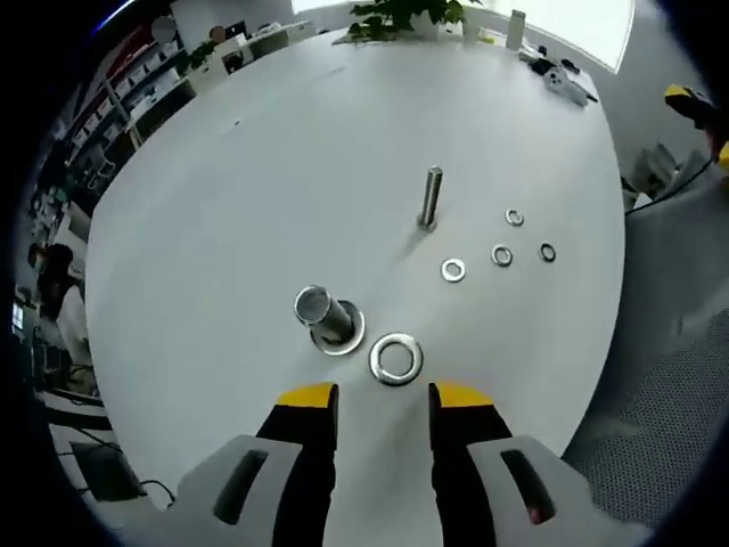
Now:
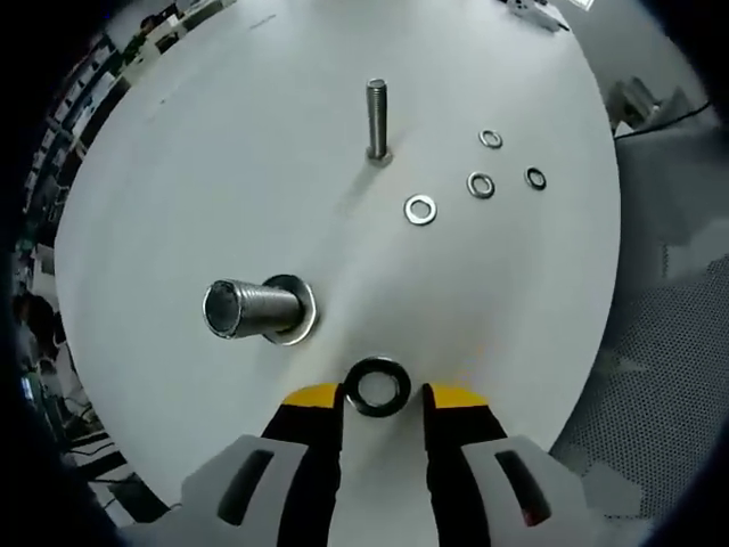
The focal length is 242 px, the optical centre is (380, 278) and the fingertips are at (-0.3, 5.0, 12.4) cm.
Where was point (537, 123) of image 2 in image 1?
[555, 204]
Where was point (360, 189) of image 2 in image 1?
[409, 247]
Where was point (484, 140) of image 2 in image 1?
[509, 218]
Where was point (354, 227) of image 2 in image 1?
[401, 276]
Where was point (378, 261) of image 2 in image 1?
[417, 305]
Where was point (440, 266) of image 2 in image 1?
[463, 315]
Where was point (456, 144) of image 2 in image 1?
[487, 219]
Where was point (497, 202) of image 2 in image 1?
[513, 270]
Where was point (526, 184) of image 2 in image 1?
[539, 256]
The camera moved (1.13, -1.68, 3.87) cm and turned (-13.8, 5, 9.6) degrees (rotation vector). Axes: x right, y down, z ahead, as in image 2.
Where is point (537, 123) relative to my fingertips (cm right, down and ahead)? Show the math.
In image 1: (555, 204)
Lens distortion: too large to triangulate
Depth by eye ≈ 14.9 cm
Right of the camera ≈ 14.1 cm
Down from the camera ≈ -13.9 cm
From the fingertips = (right, down, depth) - fingertips = (14.1, -13.9, 14.9) - (-0.3, 5.0, 12.4) = (14.4, -18.9, 2.5) cm
Is that point where the fingertips would close? no
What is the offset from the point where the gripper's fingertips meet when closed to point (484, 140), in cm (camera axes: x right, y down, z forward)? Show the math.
In image 1: (509, 218)
Lens distortion: too large to triangulate
Depth by eye ≈ 14.5 cm
Right of the camera ≈ 7.7 cm
Down from the camera ≈ -10.1 cm
From the fingertips = (right, down, depth) - fingertips = (7.7, -10.1, 14.5) - (-0.3, 5.0, 12.4) = (8.0, -15.1, 2.1) cm
Is that point where the fingertips would close? no
